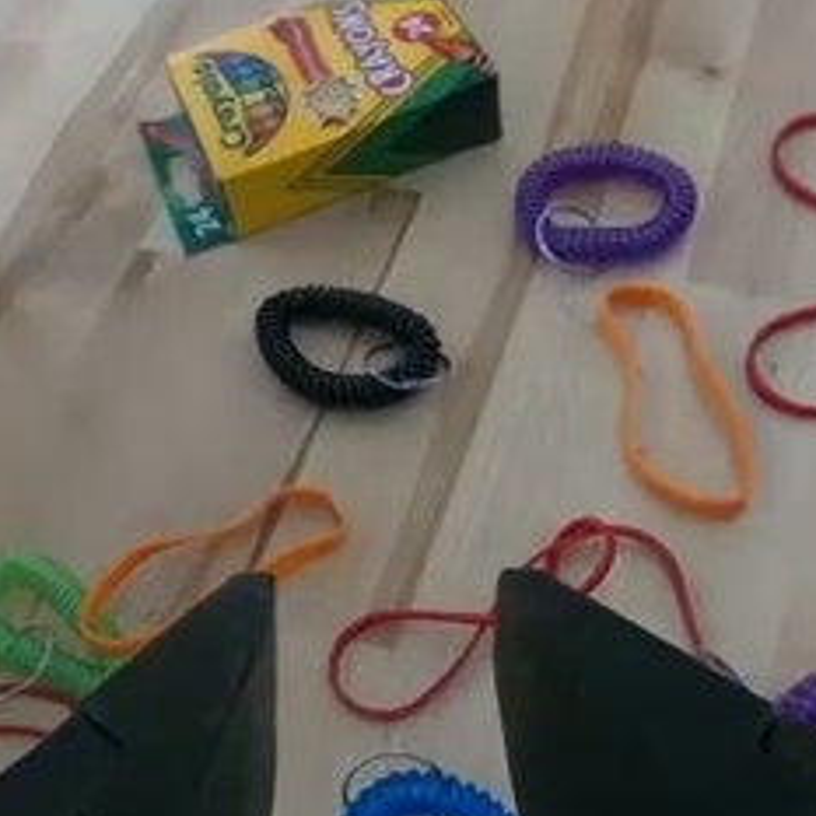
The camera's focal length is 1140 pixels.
closer to camera (the yellow-and-green crayon box at column 334, row 92 vs the green coil at column 15, row 649) = The green coil.
the green coil at column 15, row 649 → the yellow-and-green crayon box at column 334, row 92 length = 20.1 centimetres.
longest extent of the yellow-and-green crayon box at column 334, row 92 = 12.1 centimetres.
